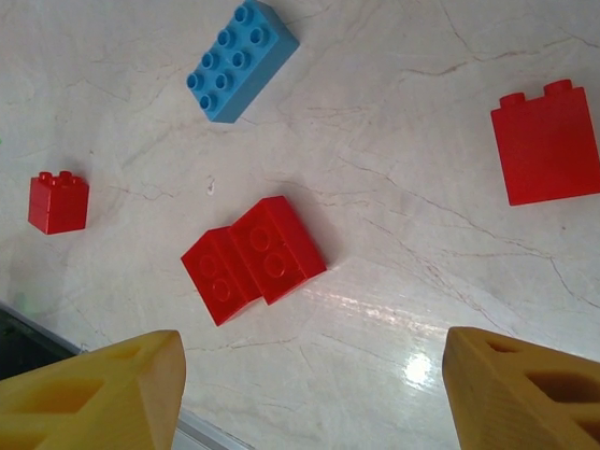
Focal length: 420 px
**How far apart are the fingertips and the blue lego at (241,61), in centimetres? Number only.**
17.2

